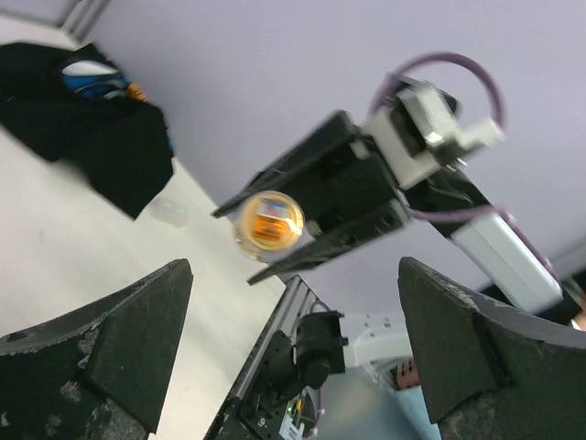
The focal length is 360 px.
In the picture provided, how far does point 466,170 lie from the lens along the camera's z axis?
70.8cm

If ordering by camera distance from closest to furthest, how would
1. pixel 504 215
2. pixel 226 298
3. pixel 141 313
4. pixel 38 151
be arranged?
pixel 141 313
pixel 504 215
pixel 38 151
pixel 226 298

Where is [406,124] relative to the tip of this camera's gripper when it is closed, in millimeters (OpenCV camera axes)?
(79, -87, 103)

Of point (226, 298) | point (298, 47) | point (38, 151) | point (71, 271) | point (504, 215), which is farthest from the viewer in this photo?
point (298, 47)

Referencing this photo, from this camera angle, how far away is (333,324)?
0.510 meters

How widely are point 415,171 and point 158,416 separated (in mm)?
226

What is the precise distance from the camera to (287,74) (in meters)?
0.719

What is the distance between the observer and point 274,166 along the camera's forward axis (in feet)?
0.879

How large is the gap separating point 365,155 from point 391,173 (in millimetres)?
25

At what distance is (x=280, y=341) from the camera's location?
24.70 inches

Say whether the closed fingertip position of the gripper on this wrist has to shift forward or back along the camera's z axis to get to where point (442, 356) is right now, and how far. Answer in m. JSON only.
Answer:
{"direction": "back", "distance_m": 0.046}

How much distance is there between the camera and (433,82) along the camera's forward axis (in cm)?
66.8

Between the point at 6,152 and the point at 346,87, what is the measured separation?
560mm

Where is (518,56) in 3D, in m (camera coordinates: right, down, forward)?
(0.392, -0.290, 0.629)

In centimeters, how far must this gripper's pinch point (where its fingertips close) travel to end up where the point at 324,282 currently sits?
70.8

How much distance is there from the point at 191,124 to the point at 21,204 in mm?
430

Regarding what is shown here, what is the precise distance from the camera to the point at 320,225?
315 mm

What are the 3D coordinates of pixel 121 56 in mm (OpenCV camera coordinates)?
(-391, -359, 780)

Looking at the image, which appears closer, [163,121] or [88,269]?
[88,269]

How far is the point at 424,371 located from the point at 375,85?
0.661 meters

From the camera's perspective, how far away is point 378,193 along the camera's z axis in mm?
270

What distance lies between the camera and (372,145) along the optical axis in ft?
0.904

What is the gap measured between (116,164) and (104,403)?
0.517 m

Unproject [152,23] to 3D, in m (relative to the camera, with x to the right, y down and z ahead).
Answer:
(-0.307, -0.411, 0.743)

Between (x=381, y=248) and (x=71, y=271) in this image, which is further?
(x=381, y=248)

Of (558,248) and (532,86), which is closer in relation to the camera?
(532,86)

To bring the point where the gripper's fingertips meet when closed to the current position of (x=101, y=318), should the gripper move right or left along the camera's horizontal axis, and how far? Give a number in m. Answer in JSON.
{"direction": "left", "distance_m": 0.046}
